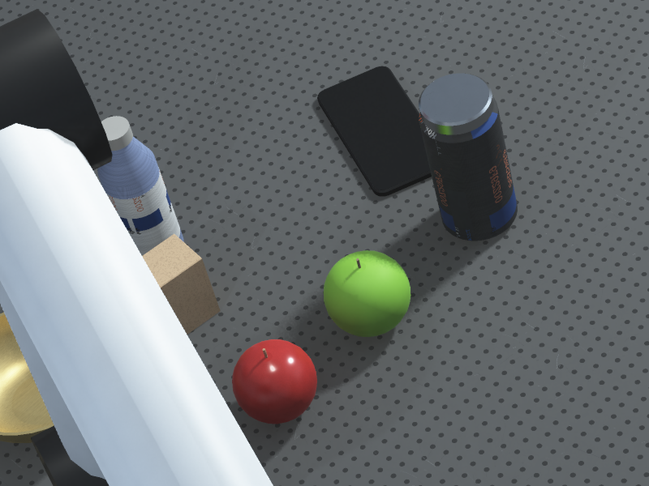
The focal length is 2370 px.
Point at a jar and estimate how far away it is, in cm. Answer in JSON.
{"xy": [467, 156], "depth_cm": 202.7}
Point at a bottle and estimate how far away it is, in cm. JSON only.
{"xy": [137, 188], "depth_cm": 209.3}
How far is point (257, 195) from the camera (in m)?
2.205
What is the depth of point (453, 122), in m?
2.003
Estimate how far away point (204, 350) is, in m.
2.089
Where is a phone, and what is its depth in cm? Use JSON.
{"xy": [378, 130], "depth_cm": 222.0}
